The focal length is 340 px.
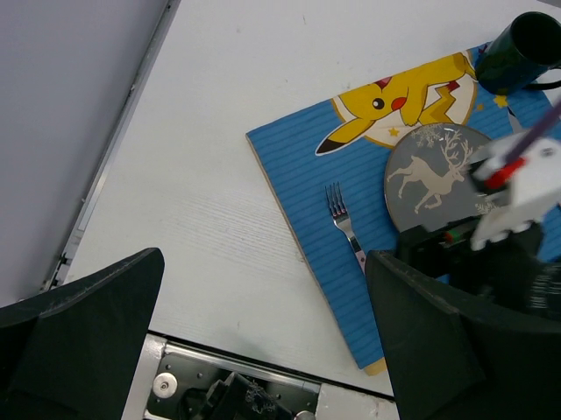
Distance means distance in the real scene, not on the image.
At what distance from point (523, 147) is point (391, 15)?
45.9 centimetres

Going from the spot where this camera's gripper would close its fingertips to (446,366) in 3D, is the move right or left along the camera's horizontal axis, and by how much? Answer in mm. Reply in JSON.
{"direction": "right", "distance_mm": 45}

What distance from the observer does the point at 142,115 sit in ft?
1.596

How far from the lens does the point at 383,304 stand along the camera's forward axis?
4.92 inches

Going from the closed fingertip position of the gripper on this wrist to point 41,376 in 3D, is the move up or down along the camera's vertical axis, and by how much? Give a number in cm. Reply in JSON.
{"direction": "down", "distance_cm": 1.8}

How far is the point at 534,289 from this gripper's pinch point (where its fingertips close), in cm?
19.2

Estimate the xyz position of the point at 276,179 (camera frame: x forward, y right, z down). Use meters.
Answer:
(0.478, 0.000, -0.050)

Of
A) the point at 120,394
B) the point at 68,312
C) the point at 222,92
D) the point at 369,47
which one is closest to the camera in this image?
the point at 68,312

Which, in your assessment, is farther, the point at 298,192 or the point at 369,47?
the point at 369,47

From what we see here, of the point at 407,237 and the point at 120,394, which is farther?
the point at 407,237

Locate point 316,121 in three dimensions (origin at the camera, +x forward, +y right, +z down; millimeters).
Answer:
(504, 59, -139)

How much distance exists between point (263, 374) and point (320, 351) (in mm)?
78

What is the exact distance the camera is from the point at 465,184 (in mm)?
500

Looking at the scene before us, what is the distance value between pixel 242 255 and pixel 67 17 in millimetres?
337

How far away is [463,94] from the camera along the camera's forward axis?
0.539m

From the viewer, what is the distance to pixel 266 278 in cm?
45.5

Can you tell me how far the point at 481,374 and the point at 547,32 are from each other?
629mm

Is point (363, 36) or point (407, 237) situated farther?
point (363, 36)

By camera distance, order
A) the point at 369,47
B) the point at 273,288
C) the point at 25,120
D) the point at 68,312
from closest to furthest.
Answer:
the point at 68,312 < the point at 25,120 < the point at 273,288 < the point at 369,47

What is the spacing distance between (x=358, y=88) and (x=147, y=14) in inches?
13.67

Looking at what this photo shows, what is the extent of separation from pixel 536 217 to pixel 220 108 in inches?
15.91

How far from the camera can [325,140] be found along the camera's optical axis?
0.500 metres

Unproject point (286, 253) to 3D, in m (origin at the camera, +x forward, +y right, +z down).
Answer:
(0.464, 0.013, 0.051)

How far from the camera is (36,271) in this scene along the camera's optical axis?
1.438 ft

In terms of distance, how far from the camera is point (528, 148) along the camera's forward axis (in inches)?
8.22

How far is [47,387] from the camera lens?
7.6cm

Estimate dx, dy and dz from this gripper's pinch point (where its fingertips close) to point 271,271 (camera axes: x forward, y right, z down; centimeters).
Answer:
(30.8, -0.2, 5.8)
